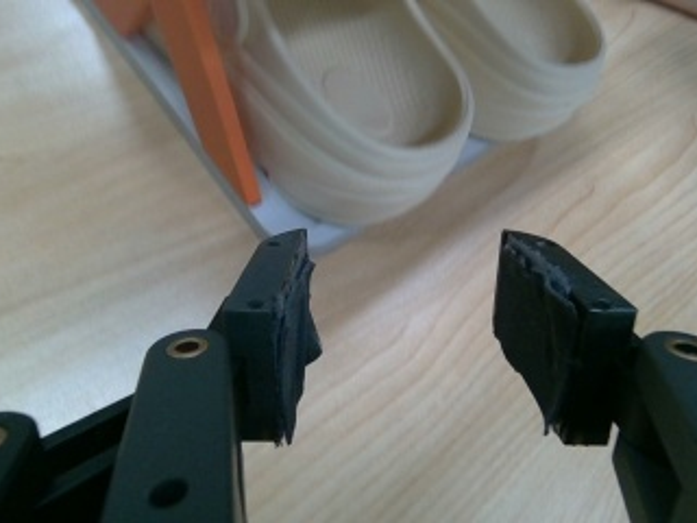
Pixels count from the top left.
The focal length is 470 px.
Of the two, the spot at pixel [567, 42] and the spot at pixel [454, 120], which is closest to the camera?
spot at pixel [454, 120]

Please identify which of the spot at pixel [306, 88] and the spot at pixel [42, 110] is nearest the camera.
spot at pixel [306, 88]

In this picture, how far from the camera is the spot at pixel [593, 201] (centimetres)? Leave out the unit.
27.6

